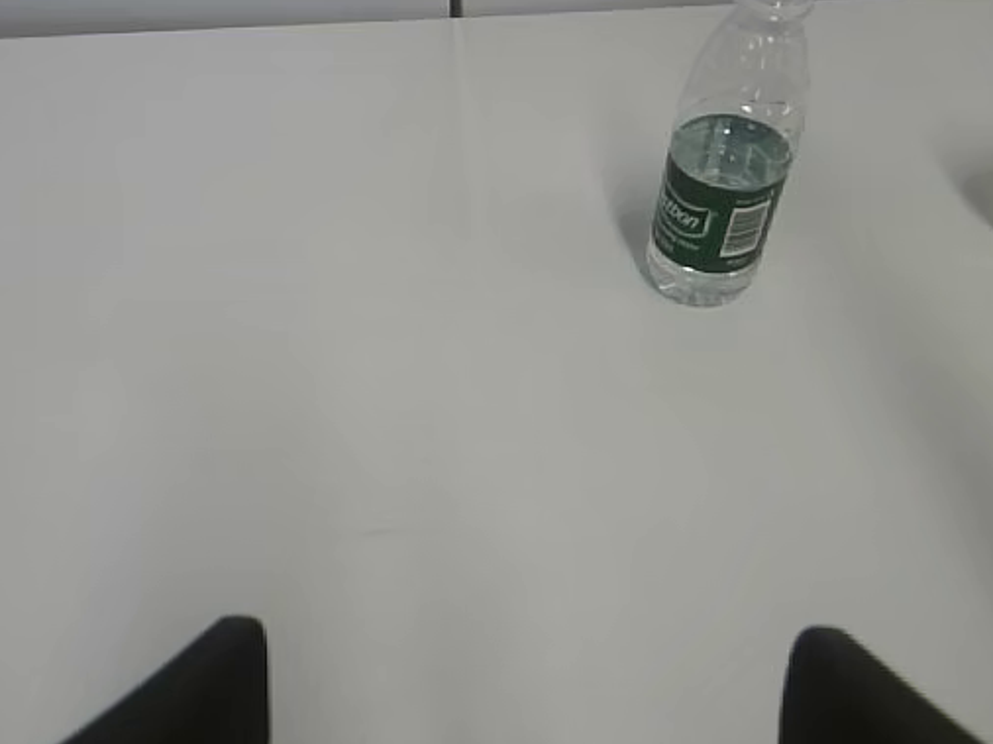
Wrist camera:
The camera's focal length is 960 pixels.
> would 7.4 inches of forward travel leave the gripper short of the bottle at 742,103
yes
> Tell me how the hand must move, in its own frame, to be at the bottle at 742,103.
right 3.7 inches, then up 1.9 inches, then forward 13.5 inches
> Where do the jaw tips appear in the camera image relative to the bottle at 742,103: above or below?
below
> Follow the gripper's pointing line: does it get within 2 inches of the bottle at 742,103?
no
